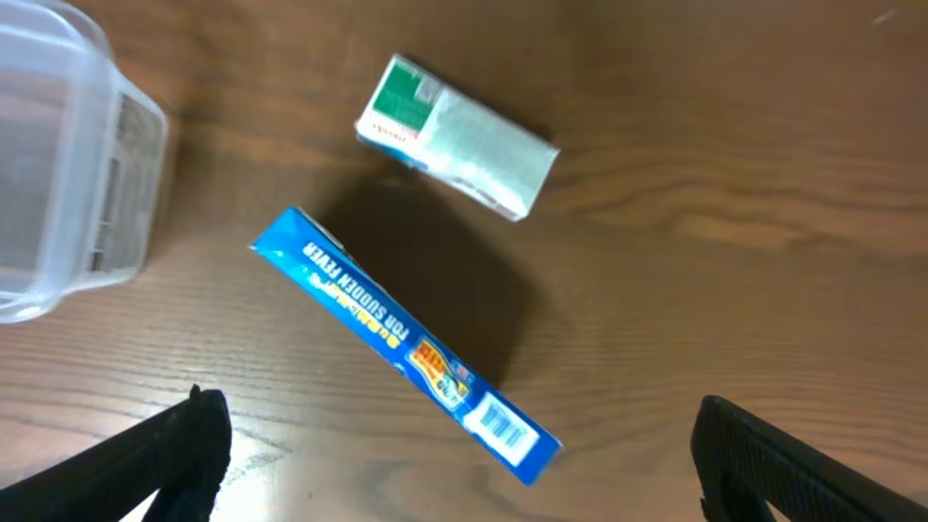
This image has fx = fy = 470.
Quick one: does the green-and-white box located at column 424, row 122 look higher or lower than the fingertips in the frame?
Higher.
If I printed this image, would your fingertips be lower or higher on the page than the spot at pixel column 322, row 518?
Higher.
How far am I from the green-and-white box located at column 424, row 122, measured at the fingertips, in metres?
Approximately 0.224 meters.
